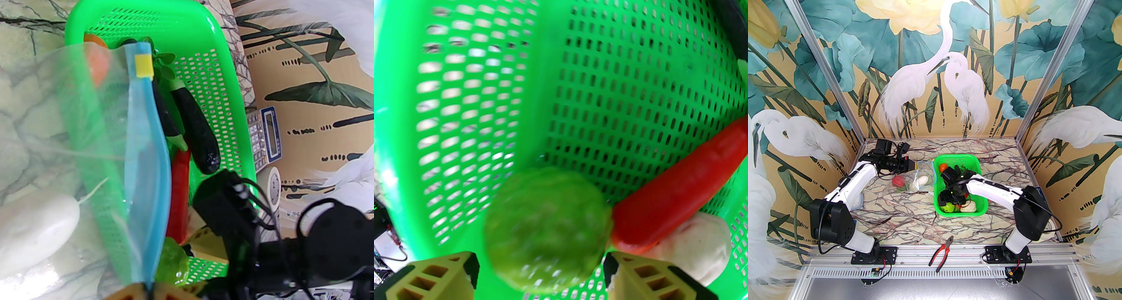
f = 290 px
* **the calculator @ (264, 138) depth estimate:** 27.4 inches.
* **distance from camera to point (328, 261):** 7.2 inches.
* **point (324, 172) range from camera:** 29.5 inches.
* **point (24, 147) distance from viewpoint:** 8.9 inches.
